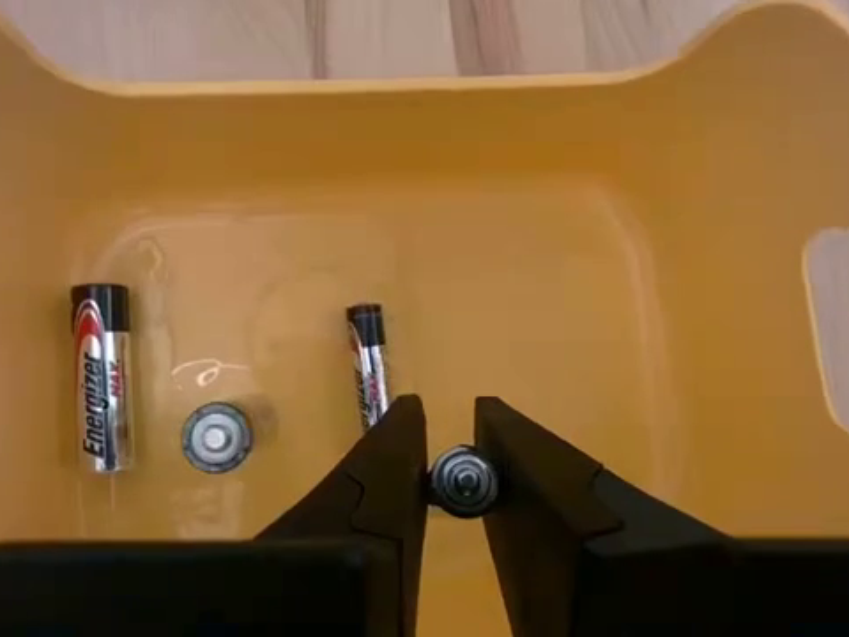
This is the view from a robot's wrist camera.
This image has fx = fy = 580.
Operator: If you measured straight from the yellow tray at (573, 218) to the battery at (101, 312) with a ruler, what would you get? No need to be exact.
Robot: Around 14 centimetres.
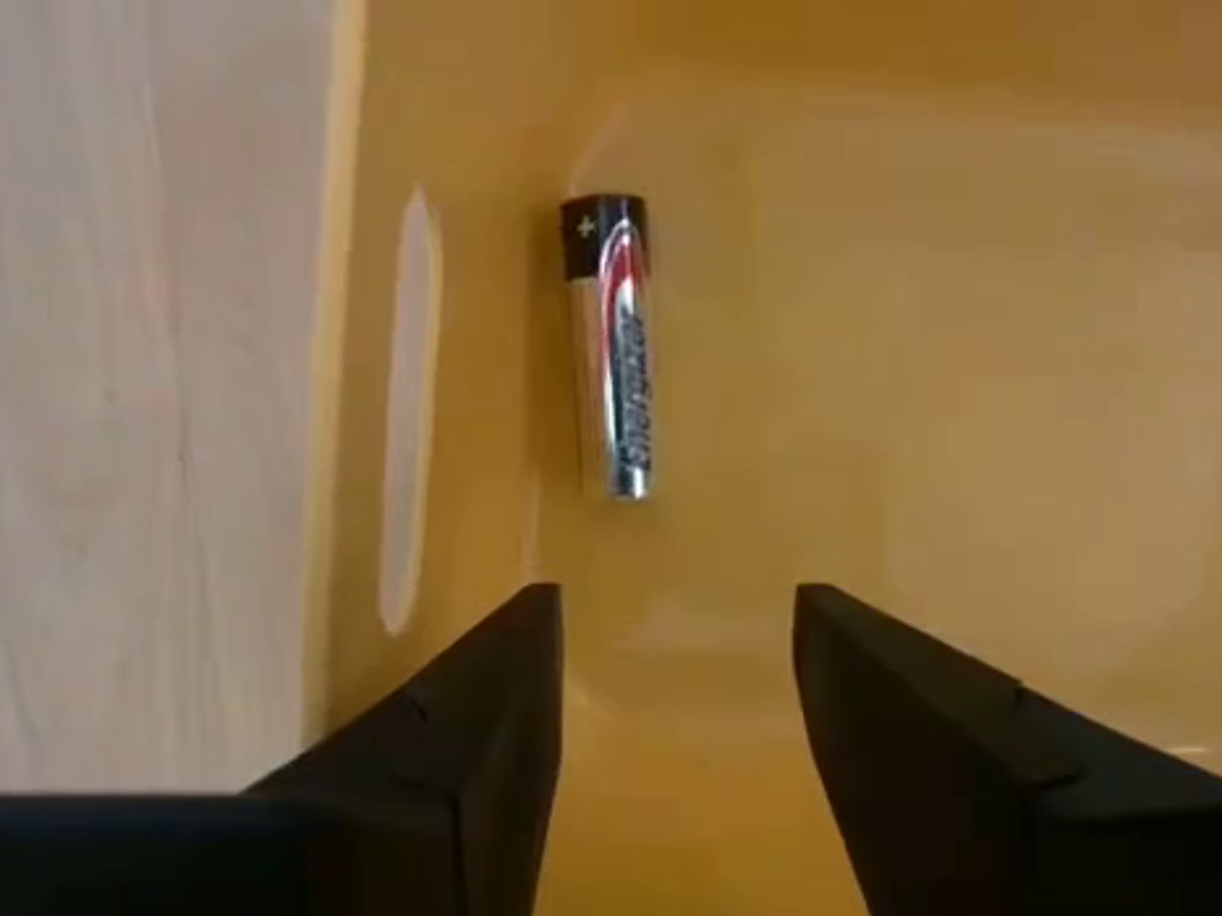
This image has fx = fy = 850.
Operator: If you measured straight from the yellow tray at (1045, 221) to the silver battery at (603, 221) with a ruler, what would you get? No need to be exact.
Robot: Around 8 centimetres.
